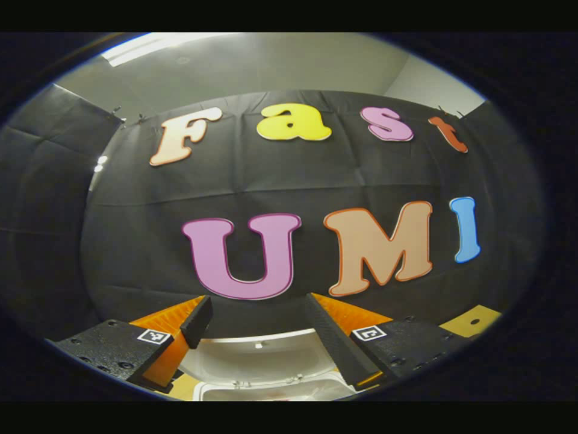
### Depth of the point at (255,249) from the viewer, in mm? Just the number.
470

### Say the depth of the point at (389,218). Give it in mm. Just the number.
469

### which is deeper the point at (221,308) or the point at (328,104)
point at (328,104)

